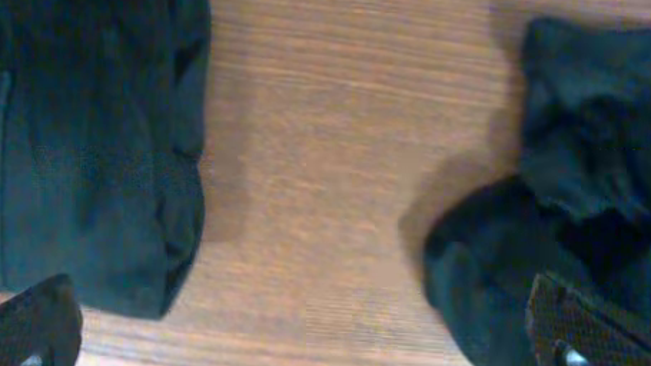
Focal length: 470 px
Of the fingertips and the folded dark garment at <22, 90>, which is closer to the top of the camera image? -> the folded dark garment at <22, 90>
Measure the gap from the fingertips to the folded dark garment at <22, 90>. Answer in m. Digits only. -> 0.148
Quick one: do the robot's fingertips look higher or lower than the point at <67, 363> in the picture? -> higher
